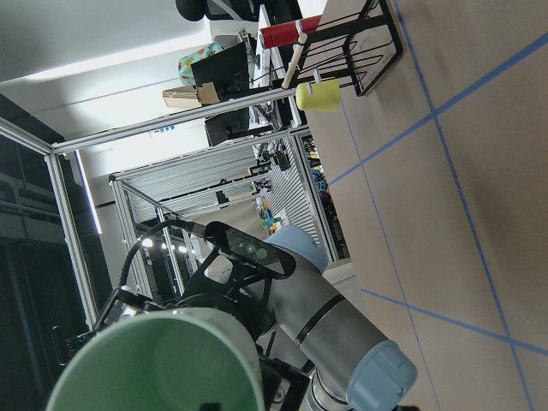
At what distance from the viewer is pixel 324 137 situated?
4.360 feet

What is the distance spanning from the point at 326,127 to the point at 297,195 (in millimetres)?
993

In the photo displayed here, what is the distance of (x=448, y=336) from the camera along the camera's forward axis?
86.3 centimetres

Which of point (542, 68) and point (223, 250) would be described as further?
point (542, 68)

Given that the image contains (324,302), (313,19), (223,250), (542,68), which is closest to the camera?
(223,250)

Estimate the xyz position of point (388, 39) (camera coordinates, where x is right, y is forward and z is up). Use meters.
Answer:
(0.217, 0.745, 0.311)

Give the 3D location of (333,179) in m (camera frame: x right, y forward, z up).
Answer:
(0.209, 1.365, 0.089)

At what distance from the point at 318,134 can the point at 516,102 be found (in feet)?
2.969

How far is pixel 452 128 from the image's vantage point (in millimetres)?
643

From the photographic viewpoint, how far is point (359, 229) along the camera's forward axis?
125.0 cm

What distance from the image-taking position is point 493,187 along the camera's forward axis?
0.588m

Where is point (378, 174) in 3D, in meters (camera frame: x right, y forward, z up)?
(0.262, 0.989, 0.077)

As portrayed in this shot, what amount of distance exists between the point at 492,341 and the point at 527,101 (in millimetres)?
438

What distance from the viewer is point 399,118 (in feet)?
2.636

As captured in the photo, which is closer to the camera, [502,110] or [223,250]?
[223,250]

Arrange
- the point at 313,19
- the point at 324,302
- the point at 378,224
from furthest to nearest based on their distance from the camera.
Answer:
the point at 313,19
the point at 378,224
the point at 324,302

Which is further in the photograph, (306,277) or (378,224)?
(378,224)

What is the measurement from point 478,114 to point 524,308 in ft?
0.984

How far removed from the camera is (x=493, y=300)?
667mm

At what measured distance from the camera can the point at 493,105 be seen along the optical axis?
540 mm

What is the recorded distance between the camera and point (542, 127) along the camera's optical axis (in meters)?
0.472

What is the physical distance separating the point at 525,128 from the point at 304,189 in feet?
5.086

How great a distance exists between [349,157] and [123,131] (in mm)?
832
